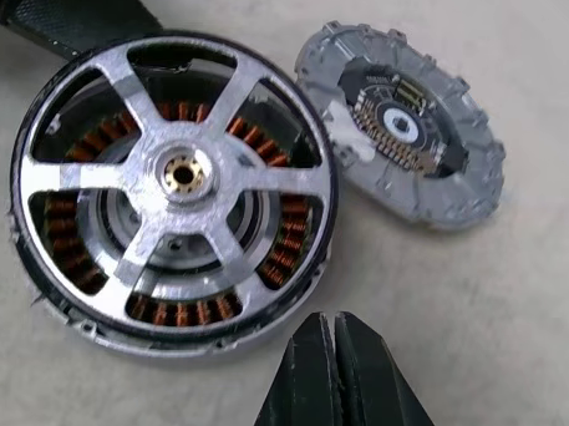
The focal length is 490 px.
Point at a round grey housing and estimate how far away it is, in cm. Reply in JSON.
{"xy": [413, 142], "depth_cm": 17.2}
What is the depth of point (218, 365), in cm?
13.8
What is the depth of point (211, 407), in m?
0.133
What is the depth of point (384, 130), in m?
0.168
